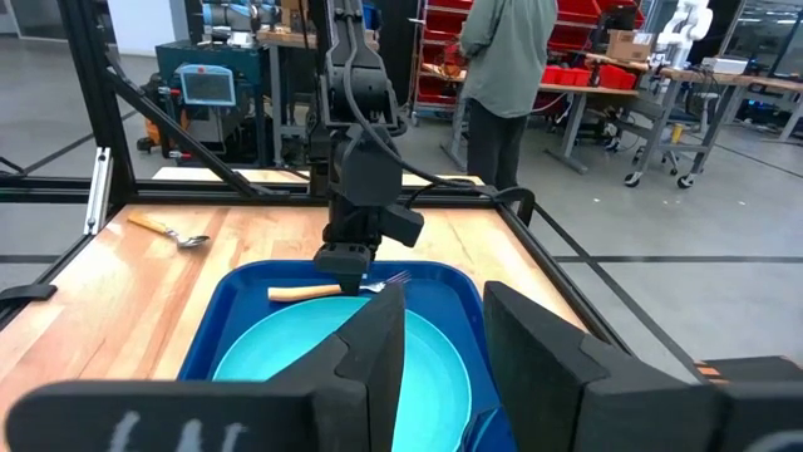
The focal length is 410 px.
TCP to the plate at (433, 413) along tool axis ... 20.8 cm
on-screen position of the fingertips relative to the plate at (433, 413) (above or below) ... above
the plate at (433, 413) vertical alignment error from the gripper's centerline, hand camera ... down 25.3 cm
